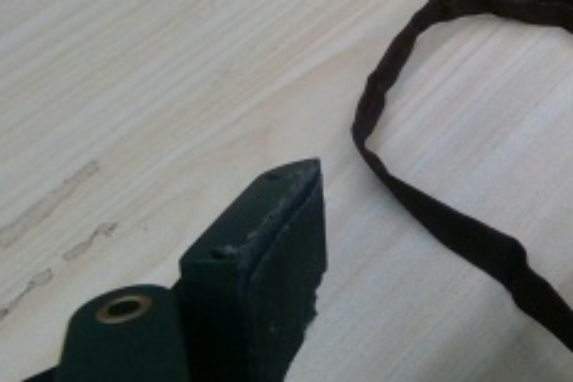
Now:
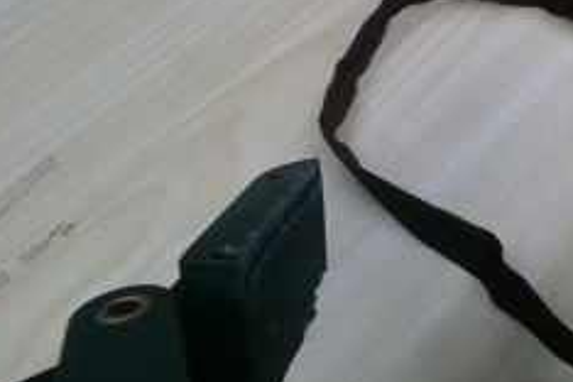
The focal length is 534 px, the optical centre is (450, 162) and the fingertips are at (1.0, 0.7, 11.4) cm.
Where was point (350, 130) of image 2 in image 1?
[379, 140]
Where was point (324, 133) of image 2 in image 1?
[355, 142]
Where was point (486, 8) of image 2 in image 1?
[509, 27]
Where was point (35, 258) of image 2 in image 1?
[78, 256]
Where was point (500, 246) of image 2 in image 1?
[524, 252]
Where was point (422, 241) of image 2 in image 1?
[448, 246]
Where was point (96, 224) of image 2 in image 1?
[136, 225]
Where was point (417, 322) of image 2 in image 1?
[443, 323]
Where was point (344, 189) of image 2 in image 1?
[373, 196]
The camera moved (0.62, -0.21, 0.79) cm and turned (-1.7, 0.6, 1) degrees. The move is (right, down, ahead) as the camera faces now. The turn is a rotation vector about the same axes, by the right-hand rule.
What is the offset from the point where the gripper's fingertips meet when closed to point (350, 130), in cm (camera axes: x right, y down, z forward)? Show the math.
Same point in image 1: (379, 140)
Lens distortion: small
Corrected for the turn = (379, 140) rotated by (1.7, -0.6, -1) degrees = (373, 125)
Disparity in x = 373 - 350 = 23 px
Pixels from centre = 373 - 450 = -77 px
Depth = (focal length × move right - pixels from centre × move ahead) / disparity = (534 × 0.62 - (-77) × 0.79) / 23 = (331.08 - (-60.83)) / 23 = 391.91 / 23 = 17.0 cm
Right of the camera = (x - centre x) × depth / focal length = (350 - 450) × 17.0 / 534 = -3.2 cm
Down from the camera = (y - centre y) × depth / focal length = (130 - 162) × 17.0 / 534 = -1.0 cm
Offset = (right, down, depth) - fingertips = (-3.2, -1.0, 17.0) - (1.0, 0.7, 11.4) = (-4.2, -1.7, 5.6) cm
Between the fingers? no
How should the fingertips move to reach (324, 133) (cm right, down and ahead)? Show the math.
Same point in image 1: (355, 142)
Lens distortion: small
Corrected for the turn = (355, 142) rotated by (1.7, -0.6, -1) degrees = (349, 128)
Disparity in x = 349 - 324 = 25 px
Pixels from centre = 349 - 450 = -101 px
Depth = (focal length × move right - pixels from centre × move ahead) / disparity = (534 × 0.62 - (-101) × 0.79) / 25 = (331.08 - (-79.79)) / 25 = 410.87 / 25 = 16.4 cm
Right of the camera = (x - centre x) × depth / focal length = (324 - 450) × 16.4 / 534 = -3.9 cm
Down from the camera = (y - centre y) × depth / focal length = (133 - 162) × 16.4 / 534 = -0.9 cm
Offset = (right, down, depth) - fingertips = (-3.9, -0.9, 16.4) - (1.0, 0.7, 11.4) = (-4.9, -1.6, 5.0) cm
Between the fingers? no
